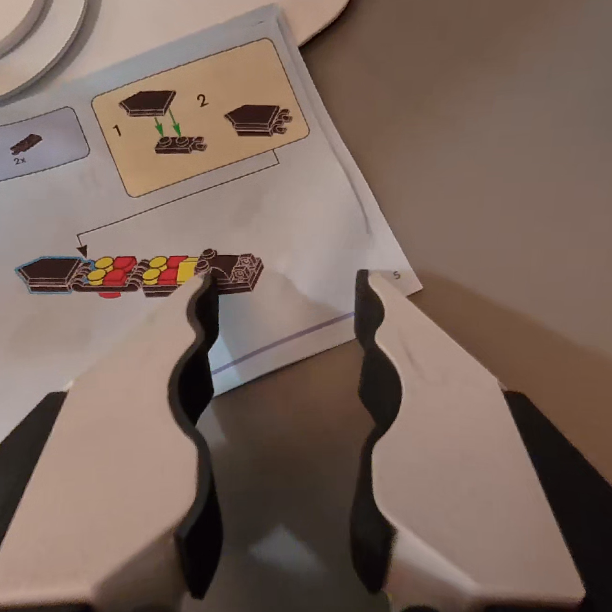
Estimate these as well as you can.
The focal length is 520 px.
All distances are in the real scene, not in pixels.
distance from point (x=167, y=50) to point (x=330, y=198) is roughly 71 mm
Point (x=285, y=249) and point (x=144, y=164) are 50 mm apart.
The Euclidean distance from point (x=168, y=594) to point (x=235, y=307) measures 92 mm.
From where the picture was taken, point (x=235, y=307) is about 150 mm away.
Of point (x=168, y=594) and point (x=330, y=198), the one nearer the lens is point (x=168, y=594).
